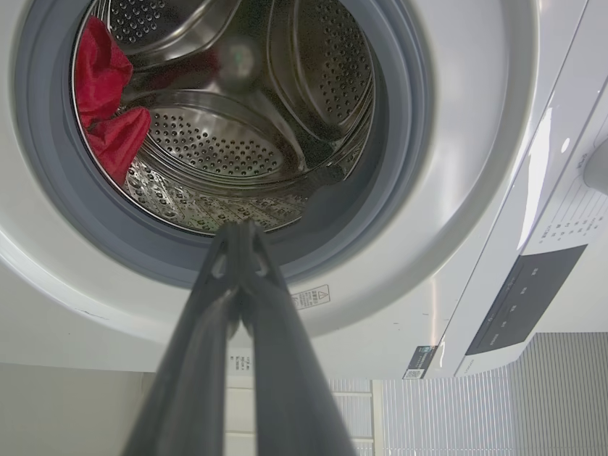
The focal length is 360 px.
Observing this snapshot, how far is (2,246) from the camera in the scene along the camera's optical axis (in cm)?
31.8

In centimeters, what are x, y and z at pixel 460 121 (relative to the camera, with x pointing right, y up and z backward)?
(12.6, 8.7, -30.8)

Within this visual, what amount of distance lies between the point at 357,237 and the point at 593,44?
8.98 inches

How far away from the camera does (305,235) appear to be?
398 mm

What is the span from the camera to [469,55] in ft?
0.915

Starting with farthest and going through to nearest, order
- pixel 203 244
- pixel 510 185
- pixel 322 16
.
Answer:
pixel 322 16 > pixel 203 244 > pixel 510 185

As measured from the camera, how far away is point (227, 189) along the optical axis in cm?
73.6

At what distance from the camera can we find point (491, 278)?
392 mm

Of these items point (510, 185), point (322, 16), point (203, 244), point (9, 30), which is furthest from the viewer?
point (322, 16)

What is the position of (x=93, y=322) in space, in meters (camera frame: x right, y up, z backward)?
(-0.237, -0.108, -0.377)

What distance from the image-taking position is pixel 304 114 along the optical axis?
2.213 feet

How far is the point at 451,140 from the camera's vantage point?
0.316 metres

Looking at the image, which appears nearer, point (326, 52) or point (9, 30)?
point (9, 30)

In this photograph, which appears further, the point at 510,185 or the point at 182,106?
the point at 182,106

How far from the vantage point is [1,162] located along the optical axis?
283 mm

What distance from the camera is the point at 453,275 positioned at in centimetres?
38.2

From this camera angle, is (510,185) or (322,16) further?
(322,16)

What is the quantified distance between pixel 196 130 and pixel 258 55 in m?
0.183

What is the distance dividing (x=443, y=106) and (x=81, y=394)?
115.8cm

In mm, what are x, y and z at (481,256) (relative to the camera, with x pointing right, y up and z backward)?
(168, -27, -372)

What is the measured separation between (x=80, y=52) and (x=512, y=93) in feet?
1.309

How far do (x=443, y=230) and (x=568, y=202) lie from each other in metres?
0.109

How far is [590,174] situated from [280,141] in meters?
0.494
